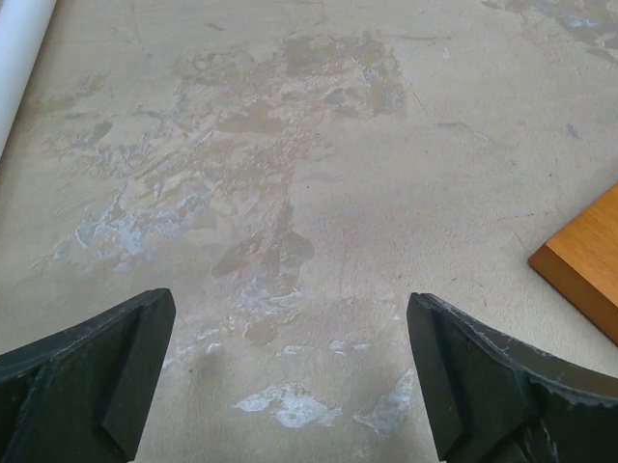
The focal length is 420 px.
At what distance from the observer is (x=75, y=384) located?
0.088m

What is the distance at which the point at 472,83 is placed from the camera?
25.6 centimetres

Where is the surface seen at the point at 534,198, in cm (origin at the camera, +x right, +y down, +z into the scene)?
(11.6, -1.7, 21.2)

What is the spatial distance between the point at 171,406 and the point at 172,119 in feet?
0.524

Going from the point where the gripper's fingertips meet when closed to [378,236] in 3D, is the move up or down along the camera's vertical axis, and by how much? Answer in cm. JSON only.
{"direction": "up", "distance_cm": 2.3}

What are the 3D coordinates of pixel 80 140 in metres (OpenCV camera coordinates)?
(-0.130, -0.052, 0.236)

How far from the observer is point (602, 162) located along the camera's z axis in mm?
224

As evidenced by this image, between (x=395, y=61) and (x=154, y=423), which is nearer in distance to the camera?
(x=154, y=423)

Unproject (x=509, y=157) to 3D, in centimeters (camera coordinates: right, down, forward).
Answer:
(11.0, -4.0, 22.6)

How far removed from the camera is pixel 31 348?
0.311 ft

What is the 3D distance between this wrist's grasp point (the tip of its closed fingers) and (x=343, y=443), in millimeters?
58

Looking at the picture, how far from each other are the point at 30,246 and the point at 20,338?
47mm

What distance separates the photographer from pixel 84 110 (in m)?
0.248

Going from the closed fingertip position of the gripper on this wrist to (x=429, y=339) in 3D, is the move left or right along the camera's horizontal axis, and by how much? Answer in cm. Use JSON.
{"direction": "right", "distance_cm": 4.4}

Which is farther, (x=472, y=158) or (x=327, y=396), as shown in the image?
(x=472, y=158)

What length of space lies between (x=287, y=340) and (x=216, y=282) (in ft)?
0.140

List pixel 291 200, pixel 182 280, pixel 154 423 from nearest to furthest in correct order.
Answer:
pixel 154 423 < pixel 182 280 < pixel 291 200

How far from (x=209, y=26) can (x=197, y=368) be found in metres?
0.235

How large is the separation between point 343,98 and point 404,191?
0.246 ft

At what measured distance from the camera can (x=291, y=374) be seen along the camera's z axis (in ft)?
0.551

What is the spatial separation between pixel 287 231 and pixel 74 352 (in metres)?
0.123

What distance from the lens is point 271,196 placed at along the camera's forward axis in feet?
0.702

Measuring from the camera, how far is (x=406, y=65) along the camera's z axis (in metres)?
0.266

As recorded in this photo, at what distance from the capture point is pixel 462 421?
0.099 metres

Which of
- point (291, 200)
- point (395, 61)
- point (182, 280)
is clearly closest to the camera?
point (182, 280)

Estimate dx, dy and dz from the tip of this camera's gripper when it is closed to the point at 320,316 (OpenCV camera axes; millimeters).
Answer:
(12, 12, 33)

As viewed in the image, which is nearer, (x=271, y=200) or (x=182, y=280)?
(x=182, y=280)
